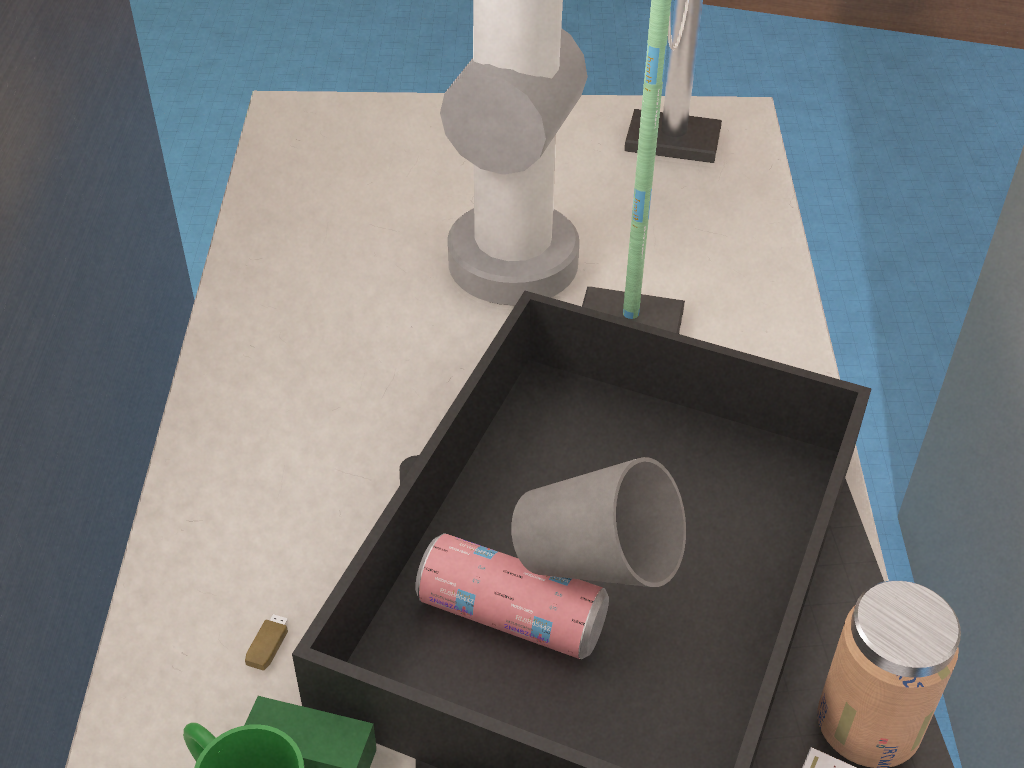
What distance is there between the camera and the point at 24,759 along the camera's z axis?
44.73 inches

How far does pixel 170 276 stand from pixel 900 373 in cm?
127.2

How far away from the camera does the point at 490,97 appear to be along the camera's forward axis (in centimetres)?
107.5

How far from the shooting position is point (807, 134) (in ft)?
9.046

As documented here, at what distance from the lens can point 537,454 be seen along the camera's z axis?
3.552ft

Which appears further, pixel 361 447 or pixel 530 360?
pixel 530 360

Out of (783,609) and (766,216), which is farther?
(766,216)

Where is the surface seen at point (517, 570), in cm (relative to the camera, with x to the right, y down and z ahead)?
(0.4, 13.4, 93.2)

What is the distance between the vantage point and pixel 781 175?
4.498 ft

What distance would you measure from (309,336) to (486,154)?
0.235m

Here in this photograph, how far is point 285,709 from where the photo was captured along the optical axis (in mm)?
876

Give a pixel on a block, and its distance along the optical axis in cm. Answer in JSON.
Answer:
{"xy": [319, 734], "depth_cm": 86.3}

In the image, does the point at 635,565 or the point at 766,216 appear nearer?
the point at 635,565

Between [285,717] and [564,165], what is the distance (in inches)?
28.08

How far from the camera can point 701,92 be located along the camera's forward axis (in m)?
2.870

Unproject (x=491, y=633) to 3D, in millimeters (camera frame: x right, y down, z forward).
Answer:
(-15, 183, 957)

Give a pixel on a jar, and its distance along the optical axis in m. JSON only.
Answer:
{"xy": [888, 673], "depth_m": 0.811}

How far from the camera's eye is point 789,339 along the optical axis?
1191 mm

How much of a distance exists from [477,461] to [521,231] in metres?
0.235
